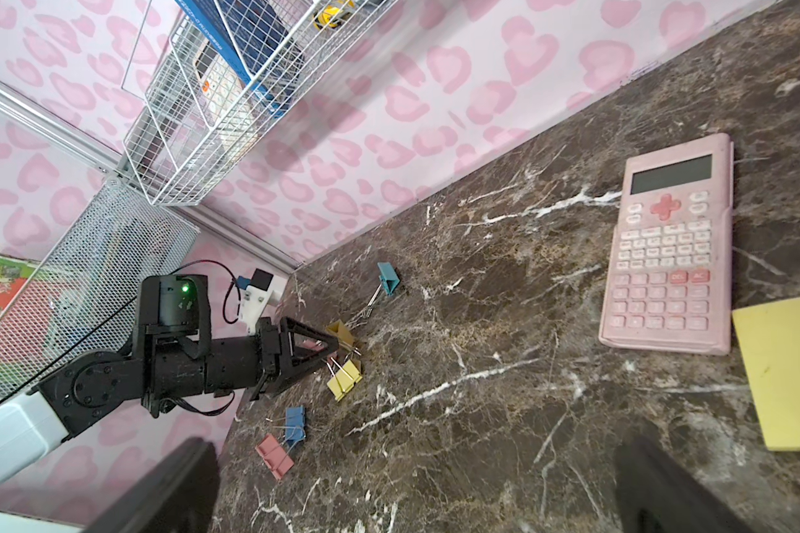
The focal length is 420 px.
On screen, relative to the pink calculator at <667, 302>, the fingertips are lower.
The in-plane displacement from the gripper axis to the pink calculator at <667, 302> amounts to 18 cm to the right and 9 cm down.
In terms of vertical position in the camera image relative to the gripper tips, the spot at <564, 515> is further down.
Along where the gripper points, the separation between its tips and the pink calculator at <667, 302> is 18 cm.
